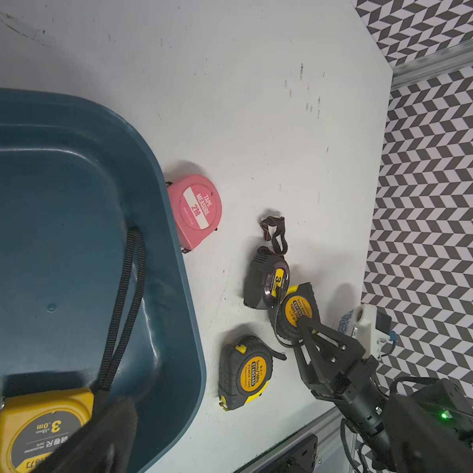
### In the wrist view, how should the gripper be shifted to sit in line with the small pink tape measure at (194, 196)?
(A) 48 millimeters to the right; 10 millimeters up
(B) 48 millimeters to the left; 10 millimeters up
(B)

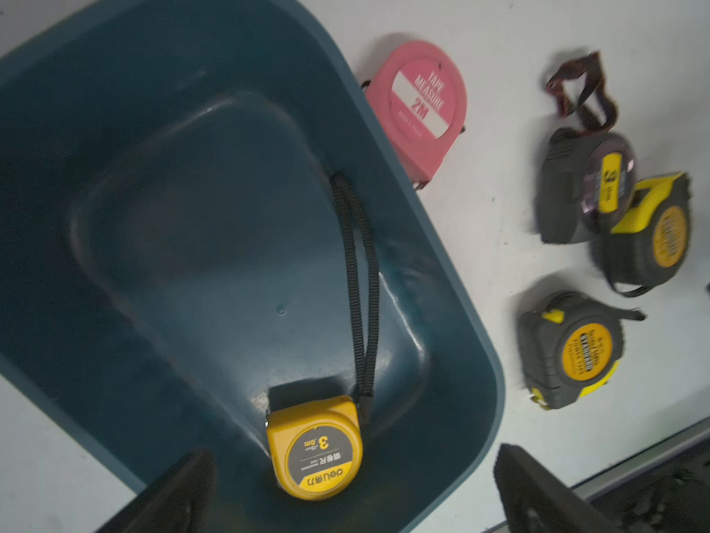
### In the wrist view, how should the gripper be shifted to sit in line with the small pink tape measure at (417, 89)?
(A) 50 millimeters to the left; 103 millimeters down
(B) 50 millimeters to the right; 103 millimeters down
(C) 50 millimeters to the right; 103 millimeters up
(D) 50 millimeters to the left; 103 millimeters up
(C)

